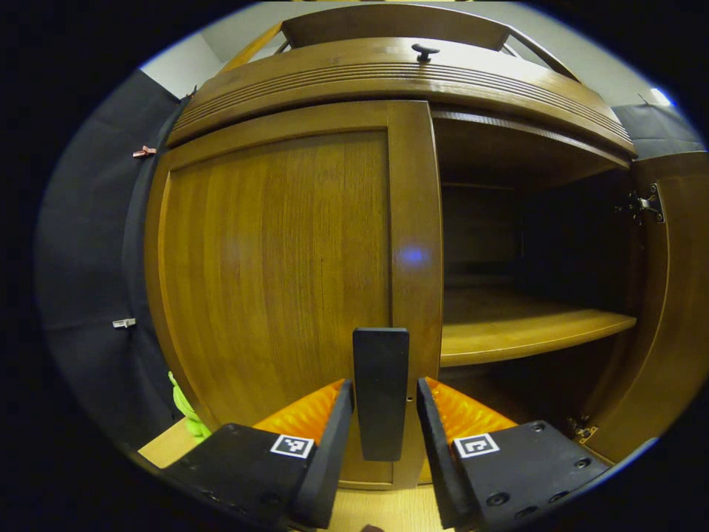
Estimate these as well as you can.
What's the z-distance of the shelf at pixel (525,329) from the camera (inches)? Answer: Roughly 7.2 in.
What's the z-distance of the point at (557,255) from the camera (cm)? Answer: Roughly 30.2 cm.
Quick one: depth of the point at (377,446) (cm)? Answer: Roughly 11.9 cm.
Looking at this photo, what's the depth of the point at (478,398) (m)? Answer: Roughly 0.398 m.
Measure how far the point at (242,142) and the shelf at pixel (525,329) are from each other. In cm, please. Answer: Roughly 32.8 cm.
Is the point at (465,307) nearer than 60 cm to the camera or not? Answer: Yes.
